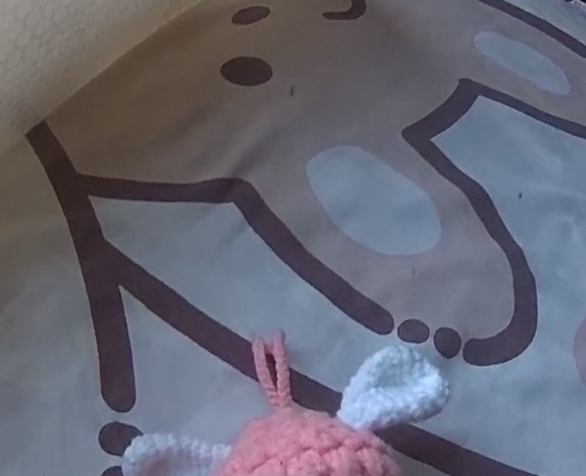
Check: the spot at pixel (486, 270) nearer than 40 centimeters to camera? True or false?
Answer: True.
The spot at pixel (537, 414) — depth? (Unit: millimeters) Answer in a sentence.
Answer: Seen from the camera, the spot at pixel (537, 414) lies at a depth of 228 millimeters.
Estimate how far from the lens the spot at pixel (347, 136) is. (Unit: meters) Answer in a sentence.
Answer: From the viewpoint of this photo, the spot at pixel (347, 136) is 0.290 meters away.
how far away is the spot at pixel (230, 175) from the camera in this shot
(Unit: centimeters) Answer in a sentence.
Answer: The estimated depth of the spot at pixel (230, 175) from the camera is 26.6 centimeters.
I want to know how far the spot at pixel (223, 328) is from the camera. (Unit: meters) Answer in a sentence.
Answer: Looking through the camera, the spot at pixel (223, 328) is about 0.225 meters away.
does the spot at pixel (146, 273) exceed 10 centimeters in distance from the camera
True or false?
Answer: True.
